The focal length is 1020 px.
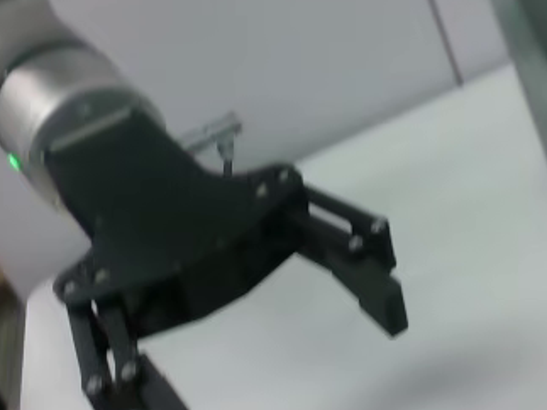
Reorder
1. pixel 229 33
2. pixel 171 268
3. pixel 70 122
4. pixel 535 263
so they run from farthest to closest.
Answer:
1. pixel 229 33
2. pixel 535 263
3. pixel 70 122
4. pixel 171 268

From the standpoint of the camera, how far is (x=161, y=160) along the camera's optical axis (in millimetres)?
417

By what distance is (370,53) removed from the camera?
2.559 ft

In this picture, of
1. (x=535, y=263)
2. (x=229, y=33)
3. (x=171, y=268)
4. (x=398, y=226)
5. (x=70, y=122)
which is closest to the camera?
(x=171, y=268)

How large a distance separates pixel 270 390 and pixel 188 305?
18.0cm

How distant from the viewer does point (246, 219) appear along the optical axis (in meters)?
0.377

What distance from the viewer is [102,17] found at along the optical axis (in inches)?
28.98

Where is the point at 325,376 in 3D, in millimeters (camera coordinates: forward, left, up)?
(529, -27, -89)

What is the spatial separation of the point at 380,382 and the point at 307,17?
34.1cm

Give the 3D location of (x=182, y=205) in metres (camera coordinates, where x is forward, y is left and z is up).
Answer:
(0.391, 0.035, 0.000)

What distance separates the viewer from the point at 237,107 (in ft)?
2.560

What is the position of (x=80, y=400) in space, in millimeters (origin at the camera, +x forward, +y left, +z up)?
(605, 113, -114)

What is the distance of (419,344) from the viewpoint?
0.519m

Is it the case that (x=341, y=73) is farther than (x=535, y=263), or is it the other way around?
(x=341, y=73)

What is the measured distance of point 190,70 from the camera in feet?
2.501

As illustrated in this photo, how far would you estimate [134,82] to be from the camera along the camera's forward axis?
0.759m

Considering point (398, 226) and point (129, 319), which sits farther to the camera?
point (398, 226)

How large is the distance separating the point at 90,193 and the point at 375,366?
7.32 inches

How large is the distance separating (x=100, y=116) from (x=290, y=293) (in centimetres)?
21.1

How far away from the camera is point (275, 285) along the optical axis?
62.9 cm

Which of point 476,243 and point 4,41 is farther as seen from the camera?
point 476,243

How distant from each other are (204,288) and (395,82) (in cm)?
45.5

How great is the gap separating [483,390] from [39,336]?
13.39 inches
